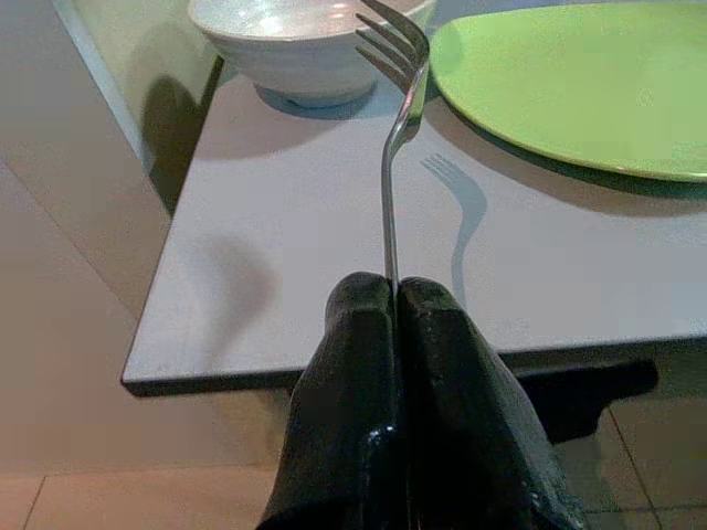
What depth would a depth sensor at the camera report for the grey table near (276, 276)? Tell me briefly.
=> Roughly 20.2 cm.
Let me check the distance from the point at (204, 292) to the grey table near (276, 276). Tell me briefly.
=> My estimate is 3.3 cm.
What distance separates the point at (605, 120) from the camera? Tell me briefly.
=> Approximately 24.5 cm.
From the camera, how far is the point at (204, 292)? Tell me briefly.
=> The depth is 20.0 cm.
